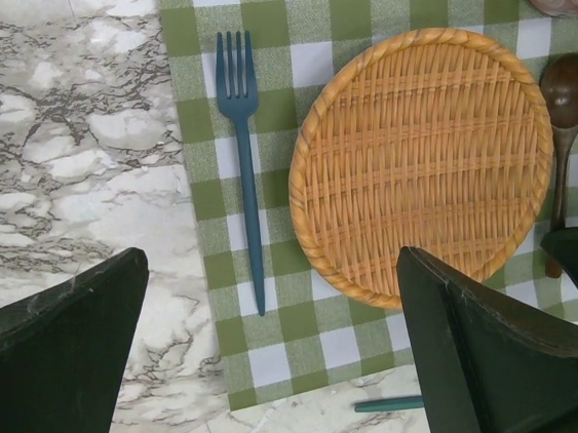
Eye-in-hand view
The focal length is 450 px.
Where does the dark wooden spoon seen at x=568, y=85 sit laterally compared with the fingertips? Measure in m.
0.185 metres to the right
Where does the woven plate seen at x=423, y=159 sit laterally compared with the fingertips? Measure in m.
0.090 metres to the right
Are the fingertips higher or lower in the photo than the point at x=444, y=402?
higher
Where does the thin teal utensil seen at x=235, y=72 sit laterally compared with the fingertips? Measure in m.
0.025 metres to the left
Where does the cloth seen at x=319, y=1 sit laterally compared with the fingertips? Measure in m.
0.022 metres to the right
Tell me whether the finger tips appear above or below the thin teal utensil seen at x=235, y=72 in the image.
below
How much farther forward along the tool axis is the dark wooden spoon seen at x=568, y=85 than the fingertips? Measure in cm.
15.9 centimetres
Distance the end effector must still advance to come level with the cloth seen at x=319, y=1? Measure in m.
0.165 metres
